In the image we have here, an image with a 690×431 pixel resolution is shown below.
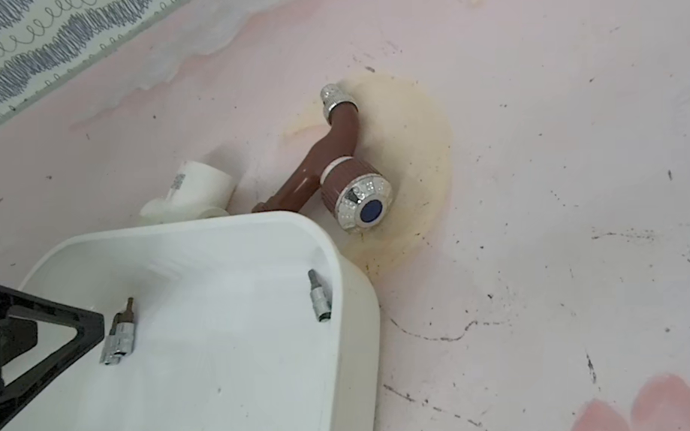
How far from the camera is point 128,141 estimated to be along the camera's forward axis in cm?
49.7

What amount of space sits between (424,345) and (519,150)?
12.1cm

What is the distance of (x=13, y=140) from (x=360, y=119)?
403 millimetres

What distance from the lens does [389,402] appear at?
0.286 m

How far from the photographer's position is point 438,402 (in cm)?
27.1

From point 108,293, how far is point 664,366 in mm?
365

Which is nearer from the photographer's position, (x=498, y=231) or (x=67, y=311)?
(x=498, y=231)

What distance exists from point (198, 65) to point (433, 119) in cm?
24.5

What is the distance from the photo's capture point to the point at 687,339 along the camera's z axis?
8.35 inches

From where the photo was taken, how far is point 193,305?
1.261 ft

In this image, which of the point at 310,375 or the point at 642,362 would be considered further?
the point at 310,375

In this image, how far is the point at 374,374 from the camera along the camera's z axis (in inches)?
11.20

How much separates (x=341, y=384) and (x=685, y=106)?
0.226 meters

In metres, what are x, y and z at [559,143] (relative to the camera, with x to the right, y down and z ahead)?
(0.127, -0.040, 0.277)

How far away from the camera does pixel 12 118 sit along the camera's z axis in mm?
612

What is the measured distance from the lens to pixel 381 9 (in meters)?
0.391

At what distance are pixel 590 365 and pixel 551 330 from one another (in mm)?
25

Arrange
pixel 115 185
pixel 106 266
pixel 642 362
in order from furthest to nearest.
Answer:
1. pixel 115 185
2. pixel 106 266
3. pixel 642 362

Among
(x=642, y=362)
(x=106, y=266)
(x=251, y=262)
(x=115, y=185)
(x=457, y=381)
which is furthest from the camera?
(x=115, y=185)

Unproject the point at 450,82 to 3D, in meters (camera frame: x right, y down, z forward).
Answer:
(0.073, -0.084, 0.334)

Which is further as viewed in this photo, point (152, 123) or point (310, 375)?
point (152, 123)

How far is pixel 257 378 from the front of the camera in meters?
0.335

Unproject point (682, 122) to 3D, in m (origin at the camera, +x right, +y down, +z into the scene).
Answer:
(0.184, -0.047, 0.242)
